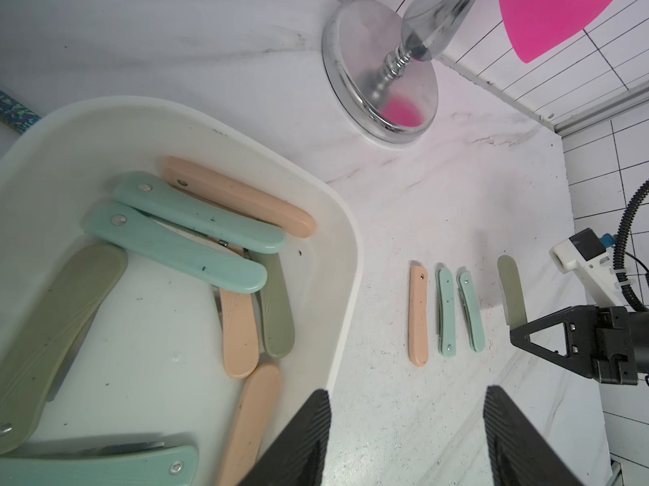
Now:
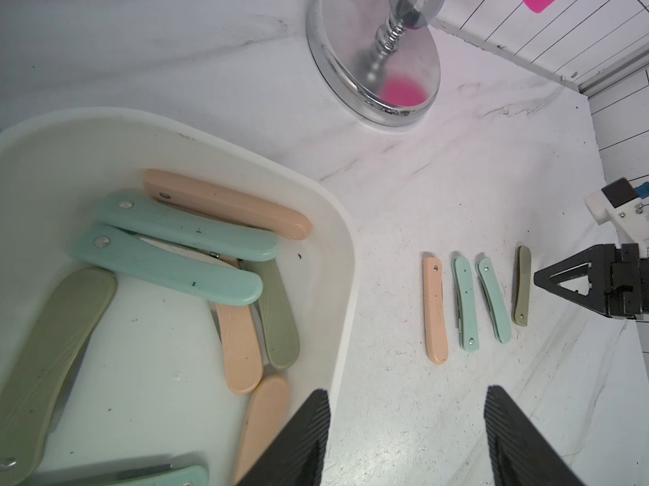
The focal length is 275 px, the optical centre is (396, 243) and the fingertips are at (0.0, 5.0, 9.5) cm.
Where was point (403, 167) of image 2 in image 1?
[399, 181]
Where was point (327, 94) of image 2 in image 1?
[335, 106]
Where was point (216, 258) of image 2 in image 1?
[224, 246]
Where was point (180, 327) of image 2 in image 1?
[183, 309]
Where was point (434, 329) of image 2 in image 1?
[417, 333]
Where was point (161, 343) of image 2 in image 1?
[164, 324]
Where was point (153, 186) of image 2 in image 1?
[174, 172]
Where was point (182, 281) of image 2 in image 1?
[192, 265]
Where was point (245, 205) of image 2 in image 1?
[258, 200]
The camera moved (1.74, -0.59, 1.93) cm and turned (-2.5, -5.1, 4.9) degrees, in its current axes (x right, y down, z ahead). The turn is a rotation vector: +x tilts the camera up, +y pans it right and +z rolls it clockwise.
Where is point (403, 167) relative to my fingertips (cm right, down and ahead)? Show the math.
In image 1: (399, 181)
Lens distortion: small
Without the rotation = (399, 181) rotated by (2.5, 5.1, -4.9) degrees = (418, 167)
Parallax in x = 418 - 403 = 15 px
Pixels from centre = 418 - 396 = 22 px
Depth = (focal length · move right - pixels from centre · move ahead) / parallax = (275 · 1.74 - 22 · 1.93) / 15 = (478.5 - 42.46) / 15 = 436.04 / 15 = 29.1 cm
Right of the camera ≈ 0.8 cm
Down from the camera ≈ -7.5 cm
Offset = (right, down, depth) - fingertips = (0.8, -7.5, 29.1) - (0.0, 5.0, 9.5) = (0.8, -12.5, 19.6) cm
Between the fingers? no
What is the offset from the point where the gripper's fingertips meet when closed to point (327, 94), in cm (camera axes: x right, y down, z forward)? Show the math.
In image 1: (335, 106)
Lens distortion: small, but non-square pixels can throw off triangulation
Estimated depth ≈ 25.9 cm
Right of the camera ≈ -6.6 cm
Down from the camera ≈ -13.2 cm
Offset = (right, down, depth) - fingertips = (-6.6, -13.2, 25.9) - (0.0, 5.0, 9.5) = (-6.6, -18.2, 16.4) cm
Between the fingers? no
